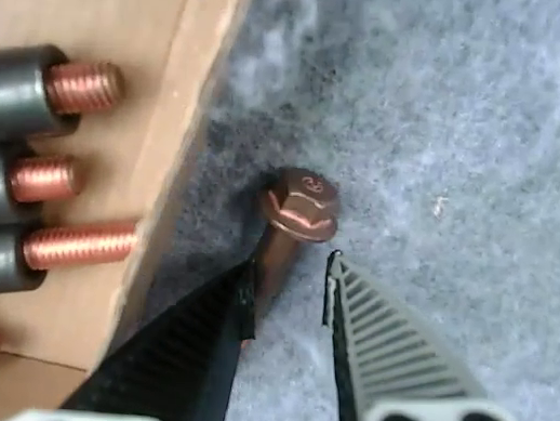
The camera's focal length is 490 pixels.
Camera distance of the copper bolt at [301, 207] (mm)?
104
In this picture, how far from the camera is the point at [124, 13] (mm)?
95
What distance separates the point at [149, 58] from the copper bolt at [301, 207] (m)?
0.044
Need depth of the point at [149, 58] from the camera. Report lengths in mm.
99
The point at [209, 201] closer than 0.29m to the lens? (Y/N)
Y.
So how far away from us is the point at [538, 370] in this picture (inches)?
6.0
